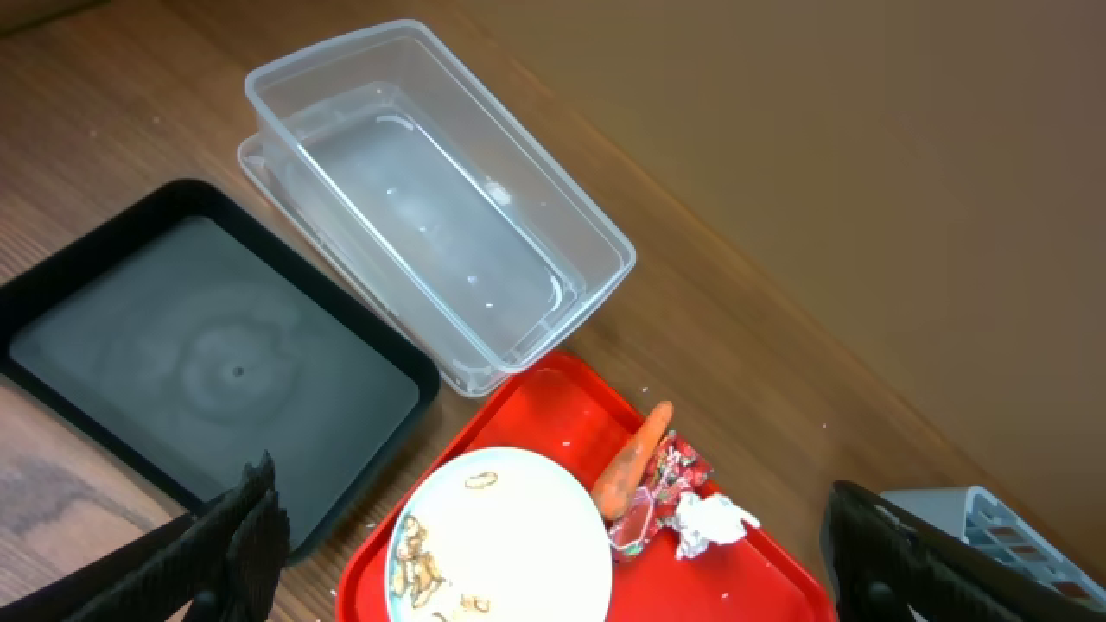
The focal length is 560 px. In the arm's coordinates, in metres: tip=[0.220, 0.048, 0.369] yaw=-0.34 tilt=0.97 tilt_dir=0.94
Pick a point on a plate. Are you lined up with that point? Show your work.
Plate: at (510, 536)
Going straight down, the gripper lands at: (352, 566)
Error right in the picture ≈ 0.122 m
Error up in the picture ≈ 0.025 m
Picture right, in the arm's axes = (cos(yaw), sin(yaw)) = (cos(-0.34), sin(-0.34)) = (0.943, -0.333)
Picture up, in the arm's axes = (-sin(yaw), cos(yaw)) = (0.333, 0.943)
Move = error right × picture right + error up × picture up = 0.122 × (0.943, -0.333) + 0.025 × (0.333, 0.943) = (0.123, -0.017) m
Target = tip + move = (0.220, 0.048) + (0.123, -0.017) = (0.343, 0.031) m
Length of the move = √(0.123² + (-0.017)²) = 0.124 m
Lined up (within 0.02 m)? 0.124 ≥ 0.02, so no
